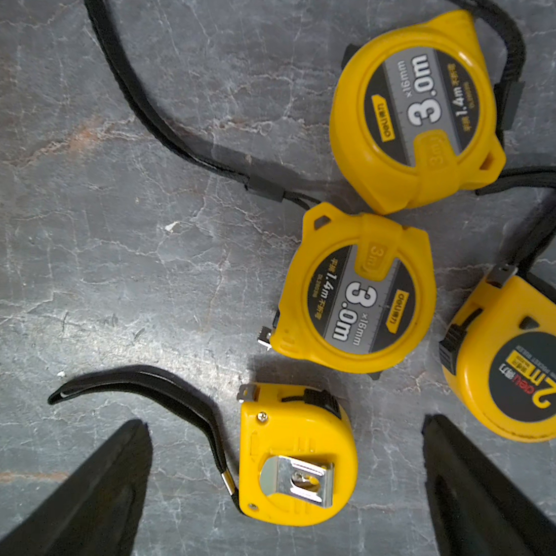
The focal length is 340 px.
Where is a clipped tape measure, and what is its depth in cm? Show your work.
Pixel: (417, 147)
Edge pixels: (387, 32), (436, 200)
Size in the image = √((436 − 387)² + (200 − 32)²) = 175 px
Real size ≈ 6.0 cm
Distance from the camera = focal length × real size ÷ size in the image = 340 × 6.0 ÷ 175 = 11.7 cm
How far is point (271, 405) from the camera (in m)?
0.153
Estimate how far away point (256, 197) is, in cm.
16.0
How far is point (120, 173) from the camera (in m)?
0.161
